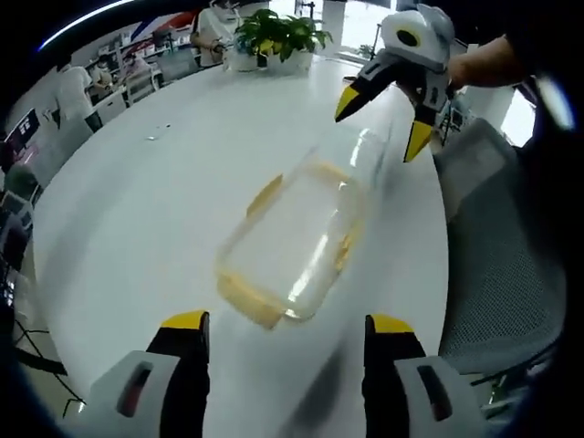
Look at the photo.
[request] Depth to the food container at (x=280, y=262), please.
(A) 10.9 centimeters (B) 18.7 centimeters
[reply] (B)
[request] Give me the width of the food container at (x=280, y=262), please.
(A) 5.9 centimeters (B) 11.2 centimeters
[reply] (B)
